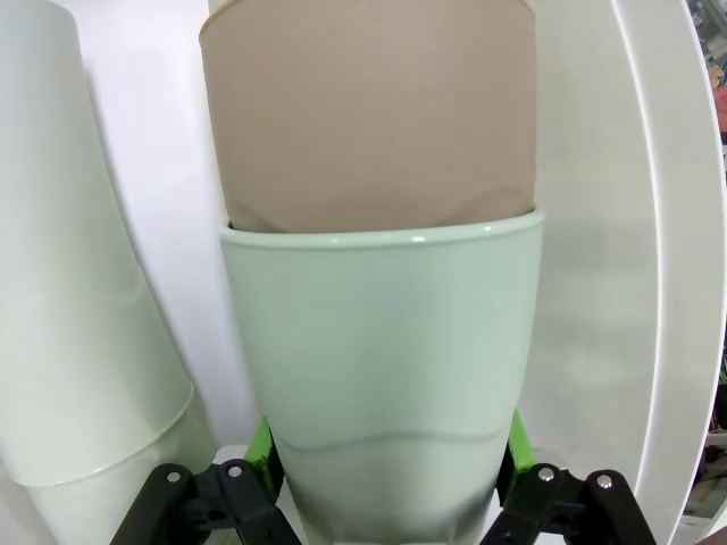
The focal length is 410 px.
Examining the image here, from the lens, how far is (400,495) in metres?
0.09

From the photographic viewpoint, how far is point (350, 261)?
0.206 feet

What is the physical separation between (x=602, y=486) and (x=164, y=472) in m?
0.11

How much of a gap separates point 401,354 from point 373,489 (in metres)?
0.04

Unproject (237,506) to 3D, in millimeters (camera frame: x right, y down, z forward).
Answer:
(-29, 52, 83)

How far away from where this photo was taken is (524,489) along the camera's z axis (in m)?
0.09

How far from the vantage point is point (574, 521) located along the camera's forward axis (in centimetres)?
8.3

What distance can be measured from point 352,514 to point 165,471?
0.164 feet

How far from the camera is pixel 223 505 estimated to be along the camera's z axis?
8.7cm

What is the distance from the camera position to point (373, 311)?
0.216 feet

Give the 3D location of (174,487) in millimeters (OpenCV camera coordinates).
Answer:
(-47, 50, 85)

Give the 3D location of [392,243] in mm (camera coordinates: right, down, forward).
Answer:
(4, -6, 61)

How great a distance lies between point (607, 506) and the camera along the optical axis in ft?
0.24

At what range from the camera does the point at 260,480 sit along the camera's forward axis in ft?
0.32

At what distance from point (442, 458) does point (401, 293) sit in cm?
4.3

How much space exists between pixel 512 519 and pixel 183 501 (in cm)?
7.9

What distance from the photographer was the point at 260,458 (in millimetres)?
102
